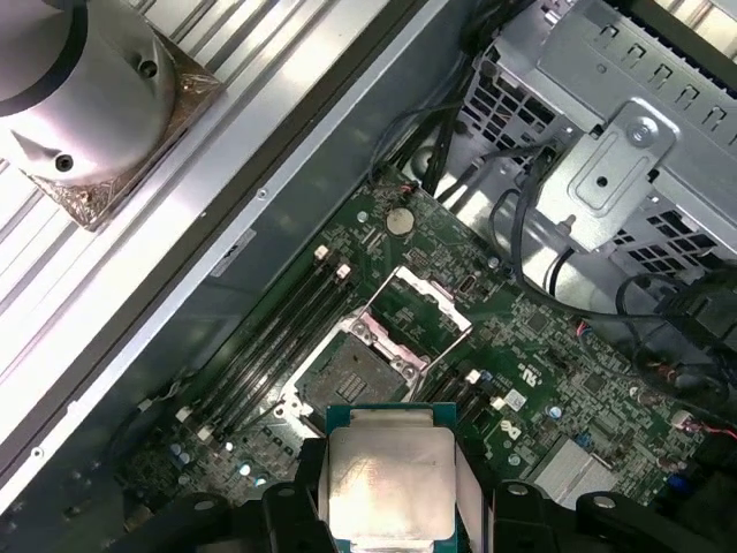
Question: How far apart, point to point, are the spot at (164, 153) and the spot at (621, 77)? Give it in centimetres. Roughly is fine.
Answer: 32 centimetres.

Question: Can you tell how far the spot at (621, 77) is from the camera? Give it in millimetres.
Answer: 257 millimetres.

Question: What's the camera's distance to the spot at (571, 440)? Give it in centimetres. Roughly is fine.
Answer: 31 centimetres.

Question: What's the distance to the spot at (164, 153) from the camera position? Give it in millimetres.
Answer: 362 millimetres.

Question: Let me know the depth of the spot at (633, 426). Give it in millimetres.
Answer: 322 millimetres.

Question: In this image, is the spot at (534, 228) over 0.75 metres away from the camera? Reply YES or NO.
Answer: NO.

